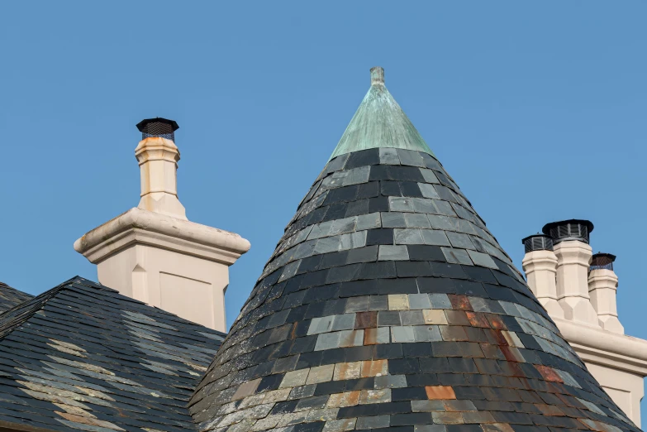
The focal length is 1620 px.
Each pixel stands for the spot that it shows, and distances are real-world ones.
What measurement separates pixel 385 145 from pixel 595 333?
9326mm

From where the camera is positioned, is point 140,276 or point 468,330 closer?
point 468,330

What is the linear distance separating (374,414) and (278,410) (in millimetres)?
1061

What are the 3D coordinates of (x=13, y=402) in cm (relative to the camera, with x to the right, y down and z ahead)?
(-284, 171, 1487)

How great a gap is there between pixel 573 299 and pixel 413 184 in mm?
10085

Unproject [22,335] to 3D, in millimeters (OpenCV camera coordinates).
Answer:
(-3138, 1246, 16906)

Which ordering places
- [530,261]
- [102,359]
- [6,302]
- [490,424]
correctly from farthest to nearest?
[530,261], [6,302], [102,359], [490,424]

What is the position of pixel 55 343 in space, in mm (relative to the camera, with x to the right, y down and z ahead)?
(-2814, 1342, 17031)

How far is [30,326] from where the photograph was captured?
681 inches

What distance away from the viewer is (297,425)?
47.3ft

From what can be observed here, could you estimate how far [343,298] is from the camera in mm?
15508

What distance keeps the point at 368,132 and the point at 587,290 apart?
10.3m

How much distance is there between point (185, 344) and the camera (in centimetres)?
1916

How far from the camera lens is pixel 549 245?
26609 mm

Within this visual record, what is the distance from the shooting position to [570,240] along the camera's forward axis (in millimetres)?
26688

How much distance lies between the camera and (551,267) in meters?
26.1

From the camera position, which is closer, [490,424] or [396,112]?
[490,424]

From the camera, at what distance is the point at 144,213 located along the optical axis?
72.3 ft

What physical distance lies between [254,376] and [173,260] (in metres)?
7.16

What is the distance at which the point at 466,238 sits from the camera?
53.3 feet

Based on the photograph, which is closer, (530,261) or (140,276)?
(140,276)

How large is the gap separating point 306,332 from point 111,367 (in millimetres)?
2715

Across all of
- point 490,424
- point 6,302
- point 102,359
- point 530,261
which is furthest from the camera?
point 530,261
